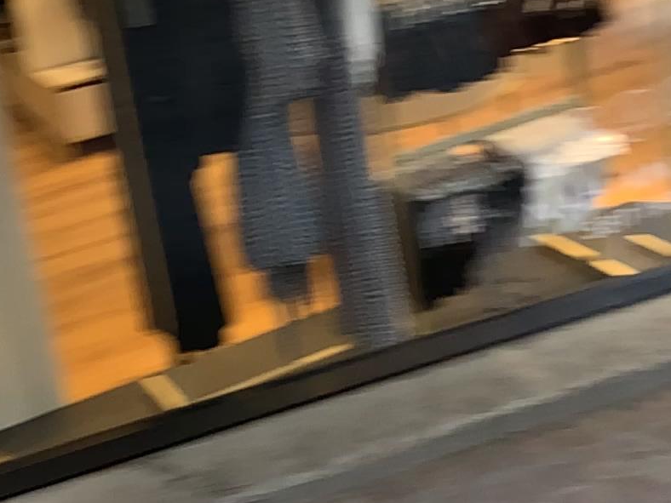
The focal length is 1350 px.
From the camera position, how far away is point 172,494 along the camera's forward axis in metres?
2.61

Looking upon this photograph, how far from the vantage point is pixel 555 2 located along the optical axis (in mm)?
3267

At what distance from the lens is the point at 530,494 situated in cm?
266

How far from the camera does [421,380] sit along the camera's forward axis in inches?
115

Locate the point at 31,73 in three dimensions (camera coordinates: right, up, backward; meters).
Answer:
(-0.64, 0.37, -2.79)

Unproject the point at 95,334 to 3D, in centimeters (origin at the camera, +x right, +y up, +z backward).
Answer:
(-80, -28, -455)

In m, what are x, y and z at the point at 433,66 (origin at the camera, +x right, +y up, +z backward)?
(0.23, 0.43, -3.17)

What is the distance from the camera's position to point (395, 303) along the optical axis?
3.32 meters

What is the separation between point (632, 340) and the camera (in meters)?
3.09

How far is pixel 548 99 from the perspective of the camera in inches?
131

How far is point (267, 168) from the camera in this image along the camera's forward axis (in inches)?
122

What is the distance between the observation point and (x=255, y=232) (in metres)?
3.15
